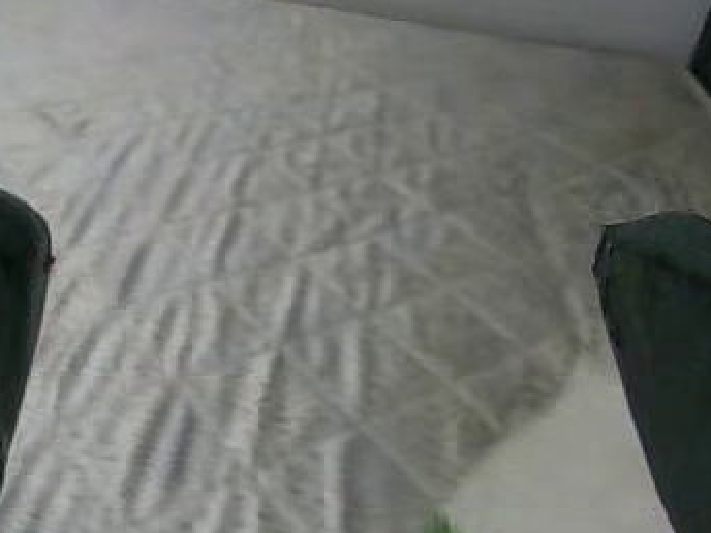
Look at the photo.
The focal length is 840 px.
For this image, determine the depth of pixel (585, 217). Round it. 95 cm or so.
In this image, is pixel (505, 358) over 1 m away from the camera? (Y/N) N
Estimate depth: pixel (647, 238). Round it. About 10 cm.
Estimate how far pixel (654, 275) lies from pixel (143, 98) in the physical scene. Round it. Looks like 97 cm.
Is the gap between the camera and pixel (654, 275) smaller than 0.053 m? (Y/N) N
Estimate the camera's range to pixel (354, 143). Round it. Pixel (354, 143) sits about 100 cm away.
